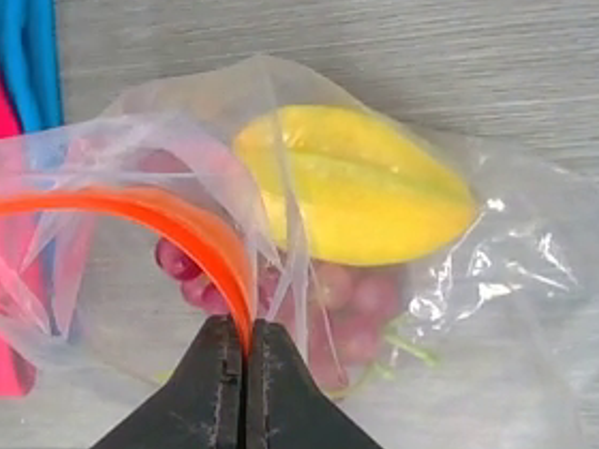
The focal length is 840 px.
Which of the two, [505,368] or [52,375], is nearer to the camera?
[505,368]

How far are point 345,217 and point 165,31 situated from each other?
125 mm

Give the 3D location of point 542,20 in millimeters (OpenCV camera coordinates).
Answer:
(95, -80, 334)

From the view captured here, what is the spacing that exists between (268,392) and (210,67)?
0.926 feet

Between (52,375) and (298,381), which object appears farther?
(52,375)

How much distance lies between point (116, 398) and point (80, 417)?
0.077 ft

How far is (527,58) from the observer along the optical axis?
337 millimetres

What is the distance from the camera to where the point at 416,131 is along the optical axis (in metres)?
0.35

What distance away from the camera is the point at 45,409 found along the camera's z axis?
0.41m

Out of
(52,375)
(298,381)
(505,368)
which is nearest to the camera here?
(298,381)

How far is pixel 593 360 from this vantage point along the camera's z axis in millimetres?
345

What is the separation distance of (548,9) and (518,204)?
0.254 feet

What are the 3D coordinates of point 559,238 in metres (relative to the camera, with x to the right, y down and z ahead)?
(0.105, 0.006, 0.342)

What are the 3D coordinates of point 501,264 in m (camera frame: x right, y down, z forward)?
(0.083, 0.016, 0.349)

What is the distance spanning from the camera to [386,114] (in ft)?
1.16

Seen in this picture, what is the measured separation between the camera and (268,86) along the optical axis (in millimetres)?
356

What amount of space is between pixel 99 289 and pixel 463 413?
176 mm

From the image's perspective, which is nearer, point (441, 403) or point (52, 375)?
point (441, 403)

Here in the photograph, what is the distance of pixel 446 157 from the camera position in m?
0.34

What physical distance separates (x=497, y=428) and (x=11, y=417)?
0.779 feet

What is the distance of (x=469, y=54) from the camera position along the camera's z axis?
0.34 metres

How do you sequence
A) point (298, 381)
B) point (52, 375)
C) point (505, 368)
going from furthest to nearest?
1. point (52, 375)
2. point (505, 368)
3. point (298, 381)

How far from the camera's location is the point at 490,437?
1.178ft
